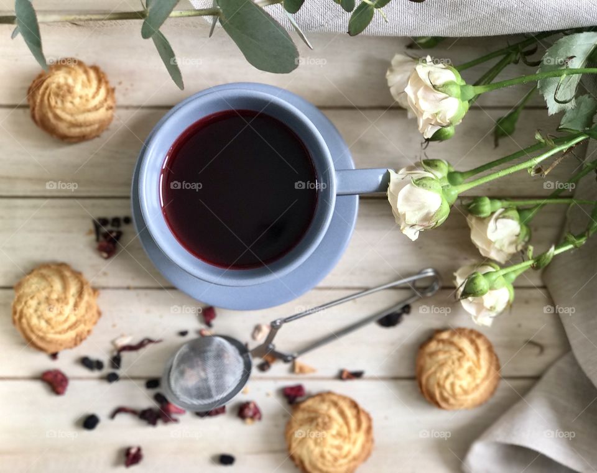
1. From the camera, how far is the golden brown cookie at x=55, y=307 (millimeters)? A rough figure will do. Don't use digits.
Four hundred ninety-five millimetres
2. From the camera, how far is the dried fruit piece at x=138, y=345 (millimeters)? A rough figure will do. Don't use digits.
Five hundred twelve millimetres
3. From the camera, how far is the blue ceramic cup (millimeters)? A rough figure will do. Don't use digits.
Four hundred thirty-six millimetres
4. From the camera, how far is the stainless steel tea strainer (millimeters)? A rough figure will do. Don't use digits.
Five hundred five millimetres
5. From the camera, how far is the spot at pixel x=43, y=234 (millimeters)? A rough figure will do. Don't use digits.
Five hundred nine millimetres
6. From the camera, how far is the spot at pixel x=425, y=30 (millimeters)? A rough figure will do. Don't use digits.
Four hundred seventy-nine millimetres
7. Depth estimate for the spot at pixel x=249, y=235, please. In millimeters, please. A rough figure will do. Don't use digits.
Four hundred fifty-seven millimetres
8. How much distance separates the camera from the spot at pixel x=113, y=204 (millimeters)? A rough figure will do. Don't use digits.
Five hundred six millimetres
